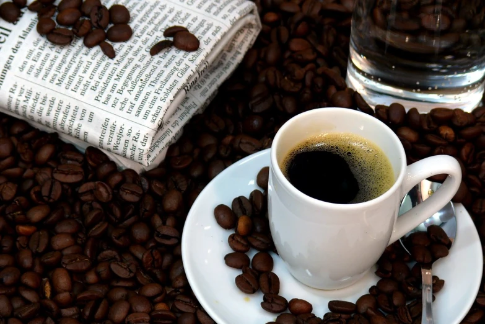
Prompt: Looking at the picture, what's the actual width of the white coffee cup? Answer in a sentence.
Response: The estimated width of the white coffee cup is 9.0 centimetres.

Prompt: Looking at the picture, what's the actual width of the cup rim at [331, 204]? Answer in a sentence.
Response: The estimated width of the cup rim at [331, 204] is 5.9 centimetres.

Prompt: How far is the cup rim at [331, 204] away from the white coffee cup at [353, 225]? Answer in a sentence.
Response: The straight-line distance between the cup rim at [331, 204] and the white coffee cup at [353, 225] is 1.7 centimetres.

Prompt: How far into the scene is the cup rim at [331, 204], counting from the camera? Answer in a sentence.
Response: The distance between the lens and the cup rim at [331, 204] is 36.9 centimetres.

